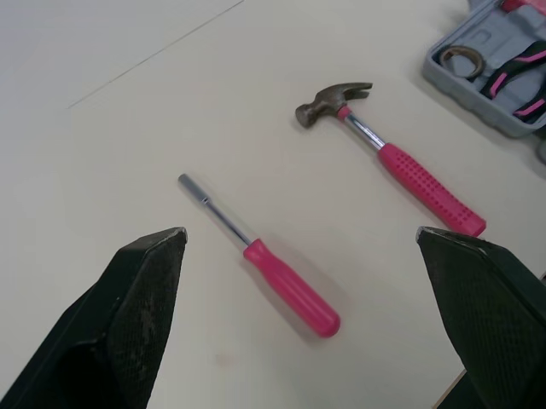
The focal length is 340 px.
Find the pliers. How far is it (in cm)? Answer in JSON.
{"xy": [531, 59], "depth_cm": 30.8}
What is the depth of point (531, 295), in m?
0.062
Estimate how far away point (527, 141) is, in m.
0.295
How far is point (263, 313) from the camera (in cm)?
24.6
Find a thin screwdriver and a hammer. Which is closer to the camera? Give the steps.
Thin screwdriver: at (308, 304), depth: about 23.1 cm
Hammer: at (330, 101), depth: about 29.6 cm
Depths: 23.1 < 29.6
Answer: thin screwdriver
